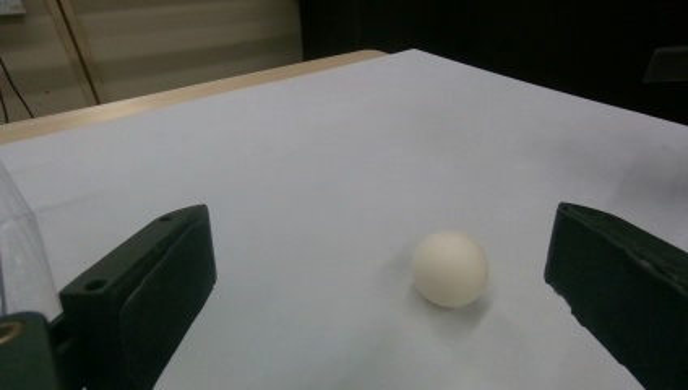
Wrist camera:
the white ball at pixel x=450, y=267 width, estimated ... 38 mm
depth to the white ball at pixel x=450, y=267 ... 175 mm
